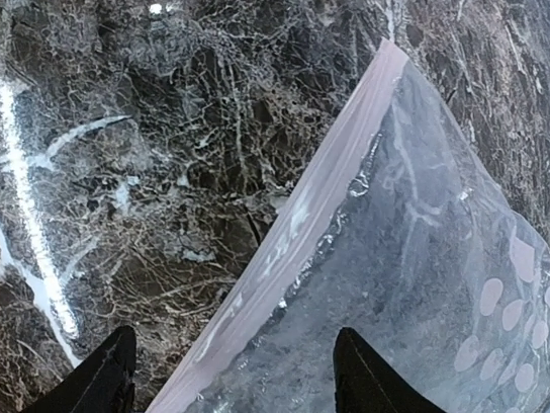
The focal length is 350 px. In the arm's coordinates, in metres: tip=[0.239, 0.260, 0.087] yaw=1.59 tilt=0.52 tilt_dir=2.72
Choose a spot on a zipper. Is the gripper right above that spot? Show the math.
Zipper: pixel (325, 181)
Going straight down, the gripper lands at: (200, 277)
Gap right in the picture ≈ 0.068 m
Gap up in the picture ≈ 0.048 m
Picture right, in the arm's axes = (cos(yaw), sin(yaw)) = (cos(1.59), sin(1.59)) = (-0.019, 1.000)
Picture up, in the arm's axes = (-sin(yaw), cos(yaw)) = (-1.000, -0.019)
Move = gap right × picture right + gap up × picture up = 0.068 × (-0.019, 1.000) + 0.048 × (-1.000, -0.019) = (-0.049, 0.067) m
Goal = tip + move = (0.239, 0.260) + (-0.049, 0.067) = (0.190, 0.327) m
Length of the move = √((-0.049)² + 0.067²) = 0.083 m
Lined up (within 0.02 m)? 0.083 ≥ 0.02, so no
